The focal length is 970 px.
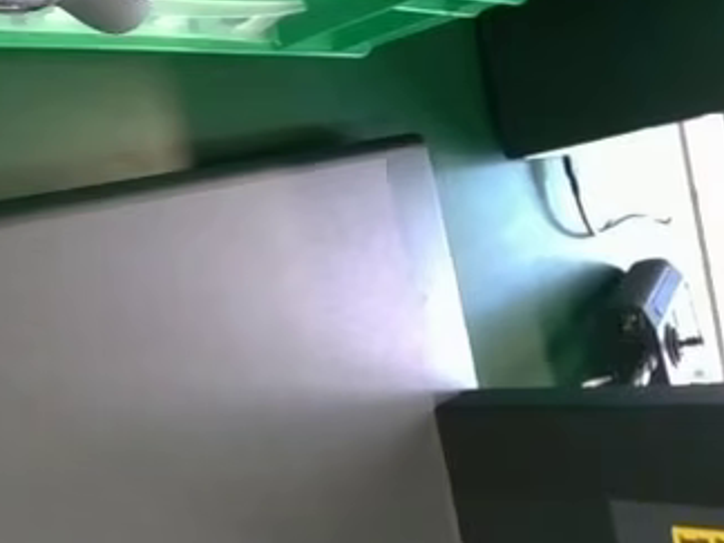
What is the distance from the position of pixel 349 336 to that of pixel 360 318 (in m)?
0.012

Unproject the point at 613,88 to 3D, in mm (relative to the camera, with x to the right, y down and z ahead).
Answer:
(137, -101, 542)

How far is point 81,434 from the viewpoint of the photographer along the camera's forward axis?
1.052ft

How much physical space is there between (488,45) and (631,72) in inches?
4.24

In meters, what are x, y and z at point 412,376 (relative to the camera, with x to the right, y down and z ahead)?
(0.023, 0.050, 0.472)

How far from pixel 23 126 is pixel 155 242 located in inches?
2.60

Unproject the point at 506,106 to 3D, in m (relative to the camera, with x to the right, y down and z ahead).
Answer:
(0.088, -0.103, 0.605)

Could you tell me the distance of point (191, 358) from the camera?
1.191 feet

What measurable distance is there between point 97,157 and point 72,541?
147mm

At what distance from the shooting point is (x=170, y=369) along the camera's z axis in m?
0.356

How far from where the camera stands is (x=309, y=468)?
16.02 inches

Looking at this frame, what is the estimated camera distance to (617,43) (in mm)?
533

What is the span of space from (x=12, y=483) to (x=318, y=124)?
0.248 metres

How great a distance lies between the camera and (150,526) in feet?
1.114

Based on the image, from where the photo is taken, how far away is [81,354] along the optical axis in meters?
0.324

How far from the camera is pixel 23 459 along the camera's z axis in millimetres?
302

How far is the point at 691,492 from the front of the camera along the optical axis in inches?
16.16
